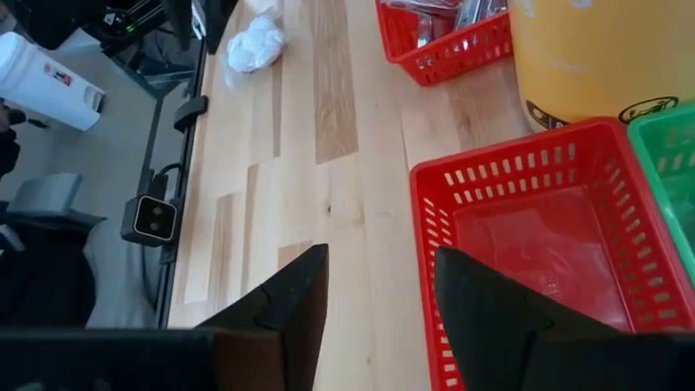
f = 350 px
From the end effector fingertips to the red tray near <536, 201> it is 6.8 inches.
I need to move sideways to line up with the yellow wipes cylinder near <604, 50>, and the move is 3.7 inches to the right.
To grasp the green tray near <662, 131>, the jaws have to slide right.
The axial distance from the jaws to the green tray near <662, 131> is 3.2 inches.
